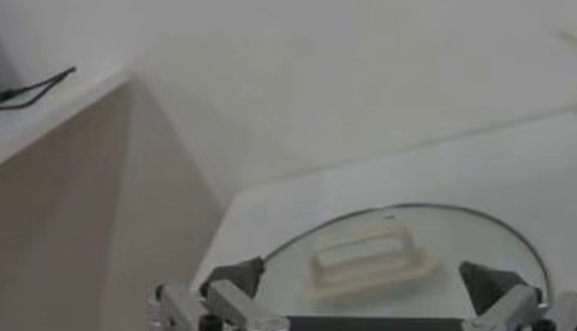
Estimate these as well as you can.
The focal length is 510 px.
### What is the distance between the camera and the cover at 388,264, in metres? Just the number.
0.395

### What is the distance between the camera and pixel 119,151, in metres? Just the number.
0.731

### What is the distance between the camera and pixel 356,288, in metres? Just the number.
0.399

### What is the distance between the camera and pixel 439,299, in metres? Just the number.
0.394

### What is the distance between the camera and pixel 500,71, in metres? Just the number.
0.596

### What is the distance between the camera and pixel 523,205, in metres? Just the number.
0.467

